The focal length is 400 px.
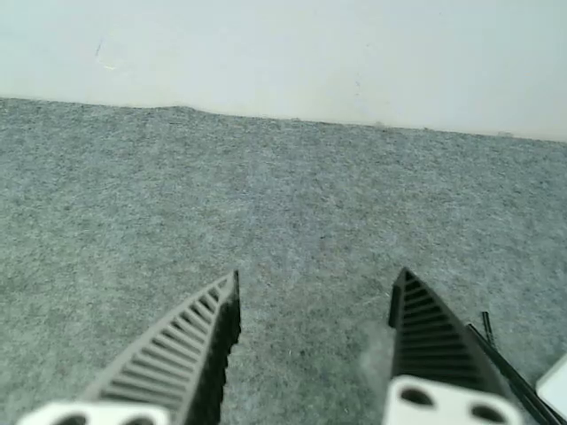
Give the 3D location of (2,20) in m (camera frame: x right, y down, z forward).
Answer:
(-0.226, -0.156, 0.320)

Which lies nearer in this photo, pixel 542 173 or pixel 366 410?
pixel 366 410

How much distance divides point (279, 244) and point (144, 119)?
0.179 meters

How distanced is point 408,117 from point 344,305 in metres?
0.210

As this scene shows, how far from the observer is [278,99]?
36.8 centimetres

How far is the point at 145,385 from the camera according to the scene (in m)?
0.077

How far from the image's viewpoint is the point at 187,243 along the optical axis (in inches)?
10.79

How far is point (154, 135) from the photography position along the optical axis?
0.347 m

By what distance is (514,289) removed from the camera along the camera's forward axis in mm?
269

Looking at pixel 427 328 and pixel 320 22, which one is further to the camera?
pixel 320 22

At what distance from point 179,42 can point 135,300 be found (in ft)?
0.698

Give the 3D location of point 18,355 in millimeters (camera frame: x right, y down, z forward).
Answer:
(-143, 78, 218)

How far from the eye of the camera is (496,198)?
32.5 cm

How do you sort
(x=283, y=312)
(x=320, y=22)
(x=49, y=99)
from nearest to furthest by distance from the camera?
(x=283, y=312) < (x=320, y=22) < (x=49, y=99)

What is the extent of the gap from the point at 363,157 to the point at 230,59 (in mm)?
141

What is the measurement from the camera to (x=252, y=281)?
0.259 m

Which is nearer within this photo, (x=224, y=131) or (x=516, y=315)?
(x=516, y=315)

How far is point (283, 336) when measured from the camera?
9.27 inches

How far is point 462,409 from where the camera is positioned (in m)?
0.076

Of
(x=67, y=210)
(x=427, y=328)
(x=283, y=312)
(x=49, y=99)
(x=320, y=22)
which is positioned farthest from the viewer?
(x=49, y=99)

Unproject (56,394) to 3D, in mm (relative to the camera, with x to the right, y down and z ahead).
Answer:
(-116, 94, 206)

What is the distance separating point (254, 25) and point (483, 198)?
0.753 feet

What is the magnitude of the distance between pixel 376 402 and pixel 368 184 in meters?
0.168
